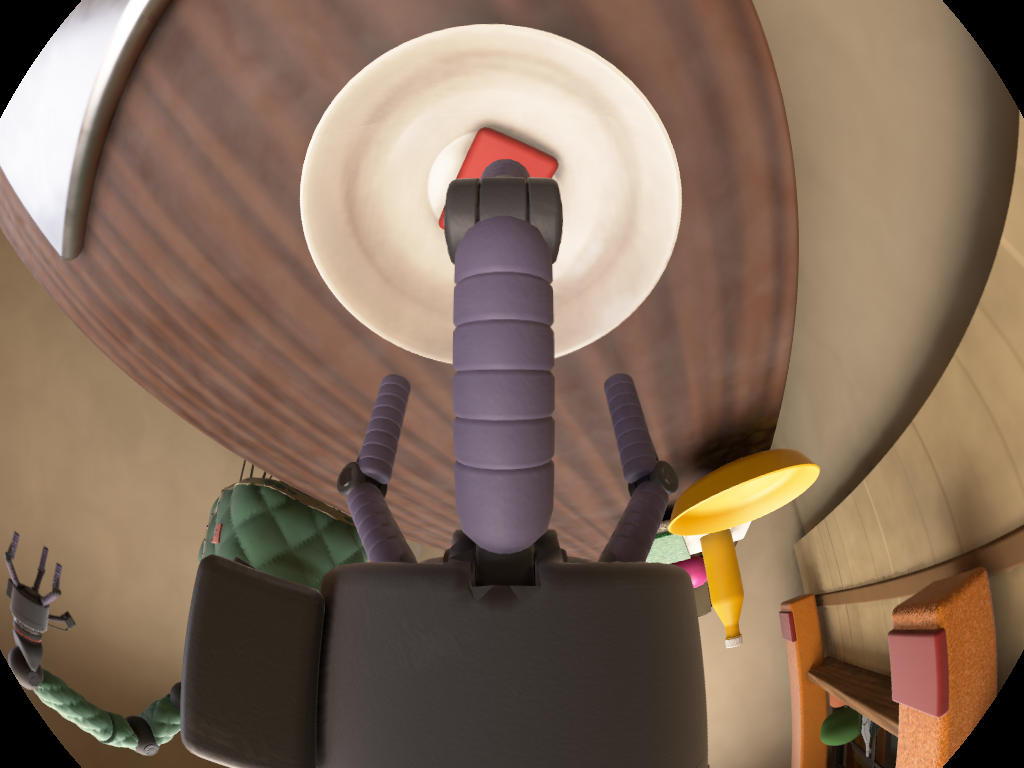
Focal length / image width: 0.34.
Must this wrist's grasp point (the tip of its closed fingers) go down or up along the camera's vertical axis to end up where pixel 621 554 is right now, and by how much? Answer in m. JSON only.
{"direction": "down", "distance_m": 0.070}

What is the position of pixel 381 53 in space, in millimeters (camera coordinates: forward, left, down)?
(97, 58, -148)

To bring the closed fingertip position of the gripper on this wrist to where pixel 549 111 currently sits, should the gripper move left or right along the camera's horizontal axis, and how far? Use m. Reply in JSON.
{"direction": "right", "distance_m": 0.018}

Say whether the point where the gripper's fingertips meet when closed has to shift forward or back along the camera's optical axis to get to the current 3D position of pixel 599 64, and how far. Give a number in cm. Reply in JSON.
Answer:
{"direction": "back", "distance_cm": 5.9}

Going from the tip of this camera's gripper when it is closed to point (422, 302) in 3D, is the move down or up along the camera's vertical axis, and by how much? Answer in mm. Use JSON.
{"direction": "up", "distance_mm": 22}

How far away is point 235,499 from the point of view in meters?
0.500

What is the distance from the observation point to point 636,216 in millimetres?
134

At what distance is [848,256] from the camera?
2.042 ft

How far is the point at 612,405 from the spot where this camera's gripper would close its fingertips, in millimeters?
54

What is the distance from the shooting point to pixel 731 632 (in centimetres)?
40.9

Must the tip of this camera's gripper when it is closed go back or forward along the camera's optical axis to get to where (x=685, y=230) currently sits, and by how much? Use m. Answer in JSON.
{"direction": "forward", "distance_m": 0.038}

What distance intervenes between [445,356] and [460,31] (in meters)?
0.141

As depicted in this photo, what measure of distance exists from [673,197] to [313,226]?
0.140 metres

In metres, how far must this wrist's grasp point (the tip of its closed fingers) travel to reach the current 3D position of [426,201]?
0.084

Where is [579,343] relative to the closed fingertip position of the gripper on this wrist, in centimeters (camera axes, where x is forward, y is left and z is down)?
(3.3, -3.4, 0.1)

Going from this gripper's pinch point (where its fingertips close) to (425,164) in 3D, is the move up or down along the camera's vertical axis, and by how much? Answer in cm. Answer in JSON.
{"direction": "up", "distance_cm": 8.2}

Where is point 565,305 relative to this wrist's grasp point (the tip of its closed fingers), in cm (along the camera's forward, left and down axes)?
(4.3, -2.9, -2.0)

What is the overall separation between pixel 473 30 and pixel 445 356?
5.57 inches

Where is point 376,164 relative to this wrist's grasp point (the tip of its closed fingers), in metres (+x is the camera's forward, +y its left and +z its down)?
(-0.005, 0.059, -0.078)

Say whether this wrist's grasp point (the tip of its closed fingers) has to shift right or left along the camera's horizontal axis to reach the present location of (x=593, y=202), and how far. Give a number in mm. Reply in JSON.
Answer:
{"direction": "right", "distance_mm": 41}
